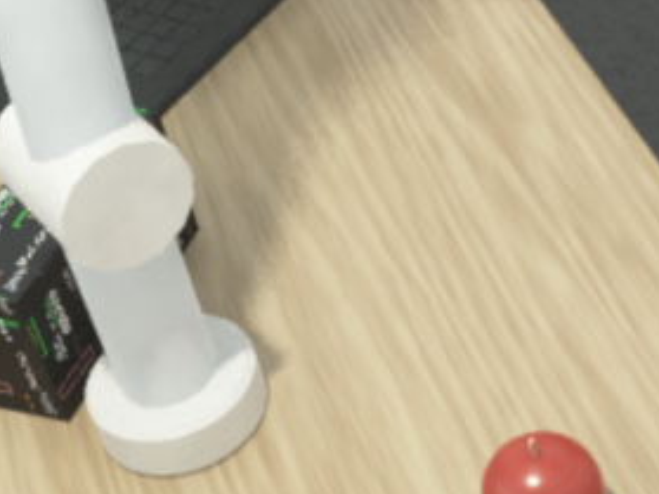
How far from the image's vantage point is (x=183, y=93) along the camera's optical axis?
1.36 metres

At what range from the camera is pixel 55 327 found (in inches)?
44.59

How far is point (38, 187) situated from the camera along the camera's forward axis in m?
1.00

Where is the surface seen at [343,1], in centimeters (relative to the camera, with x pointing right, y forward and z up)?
(1.0, 140.5, 16.9)

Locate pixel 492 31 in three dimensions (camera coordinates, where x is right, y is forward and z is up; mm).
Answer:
(107, 1343, 141)

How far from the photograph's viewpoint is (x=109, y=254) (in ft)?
3.31

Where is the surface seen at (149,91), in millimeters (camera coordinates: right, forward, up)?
(-118, 1355, 103)

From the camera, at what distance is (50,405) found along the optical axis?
1154 millimetres

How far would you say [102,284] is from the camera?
3.424 feet

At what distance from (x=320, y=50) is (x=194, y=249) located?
19.5cm

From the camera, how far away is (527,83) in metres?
1.29

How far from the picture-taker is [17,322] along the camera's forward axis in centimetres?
111.0

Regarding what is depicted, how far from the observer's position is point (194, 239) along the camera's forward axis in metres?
1.25
